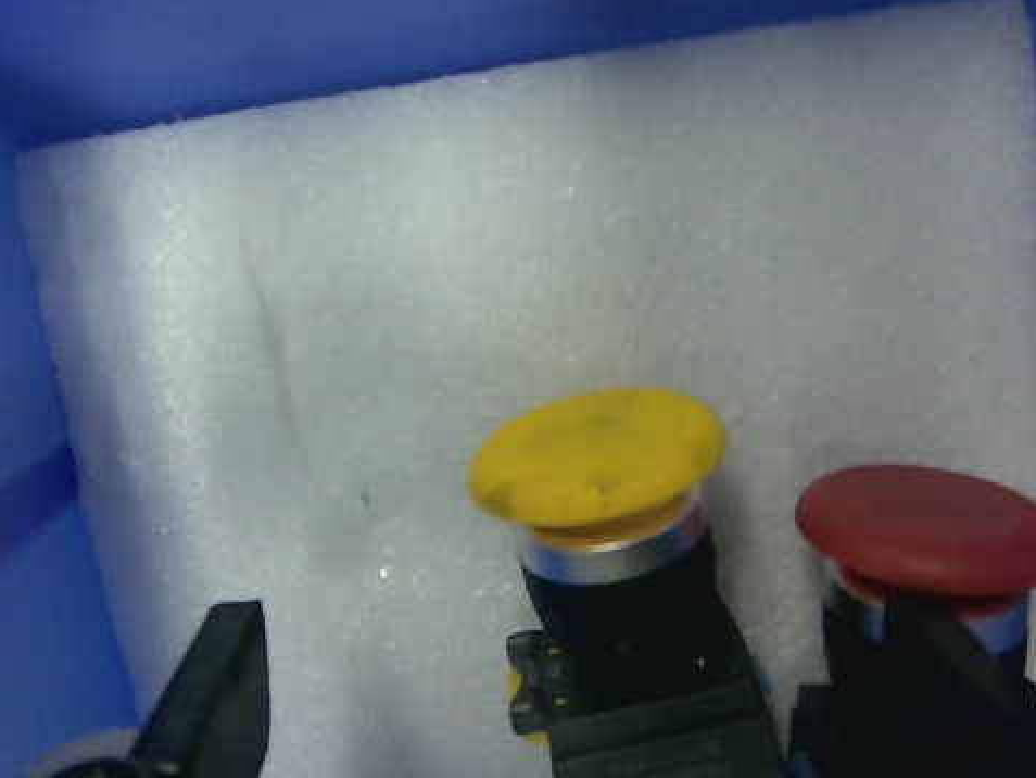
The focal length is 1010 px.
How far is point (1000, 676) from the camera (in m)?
0.119
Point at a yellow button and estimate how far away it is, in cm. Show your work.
Location: (600, 457)
Edge pixels: (469, 479), (724, 437)
Span in pixels = √((724 - 469)² + (479 - 437)²) = 258 px
True span ≈ 3.9 cm
Distance = focal length · true span / span in pixels = 1010 · 3.9 / 258 = 15.3 cm
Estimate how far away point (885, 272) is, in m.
0.173
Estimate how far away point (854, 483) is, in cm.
16.5
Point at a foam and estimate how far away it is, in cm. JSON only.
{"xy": [782, 224], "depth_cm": 17.3}
